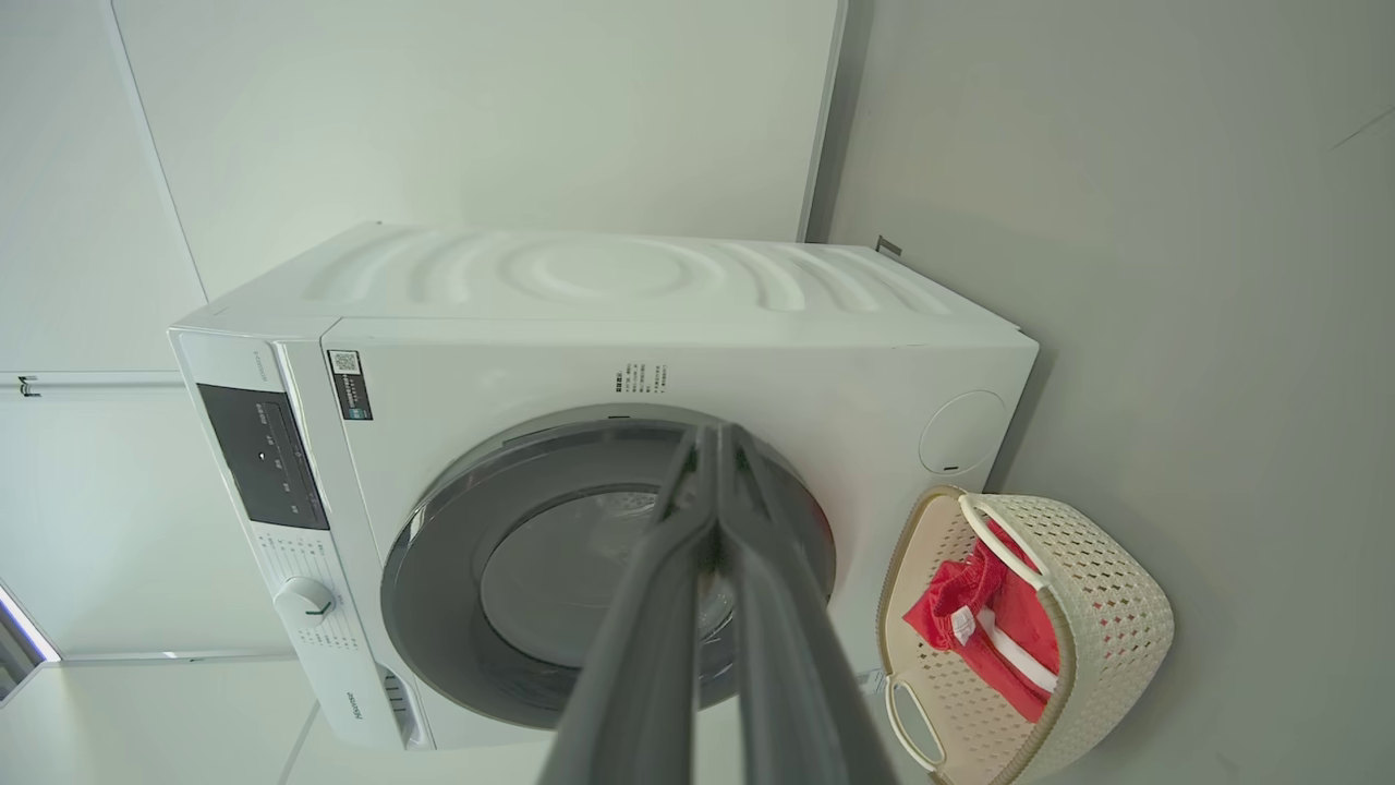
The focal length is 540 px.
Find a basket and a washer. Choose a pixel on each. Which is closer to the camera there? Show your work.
Basket: at (1102, 598), depth ≈ 40.8 cm
Washer: at (458, 383), depth ≈ 45.6 cm
Comparison: 40.8 < 45.6
Closer: basket
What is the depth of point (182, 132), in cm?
82.5
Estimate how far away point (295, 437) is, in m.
0.447
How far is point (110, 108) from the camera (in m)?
0.777
